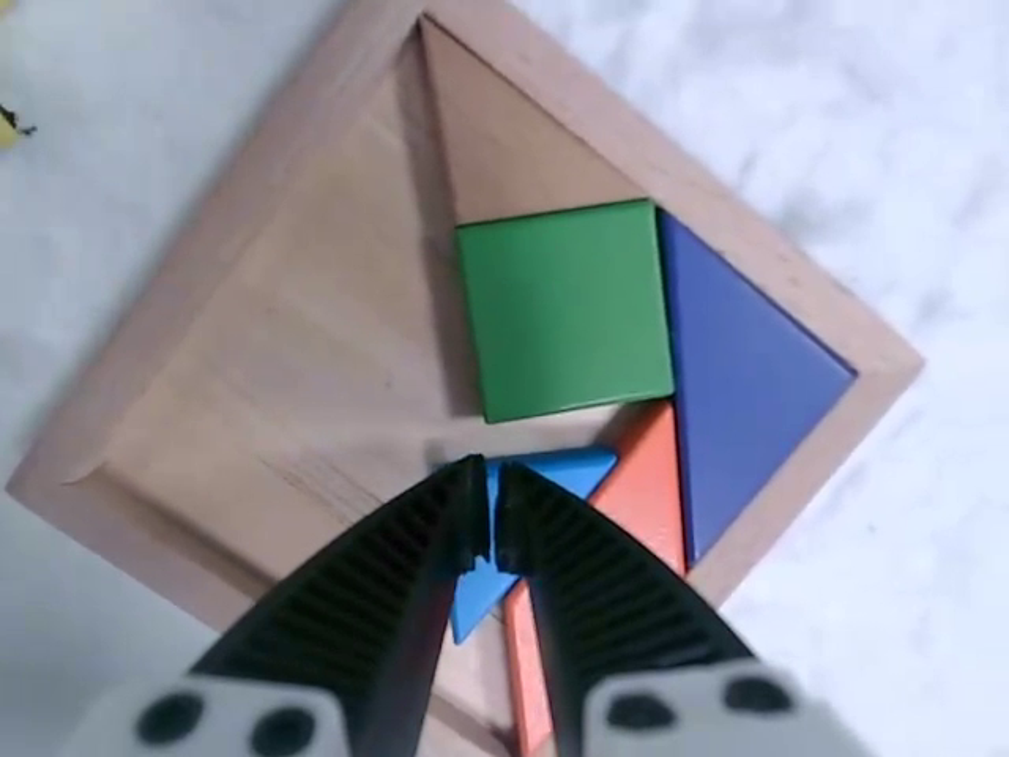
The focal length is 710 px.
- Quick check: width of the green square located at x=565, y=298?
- roughly 0.034m
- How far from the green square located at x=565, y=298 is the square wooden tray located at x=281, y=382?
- I get 0.054m.
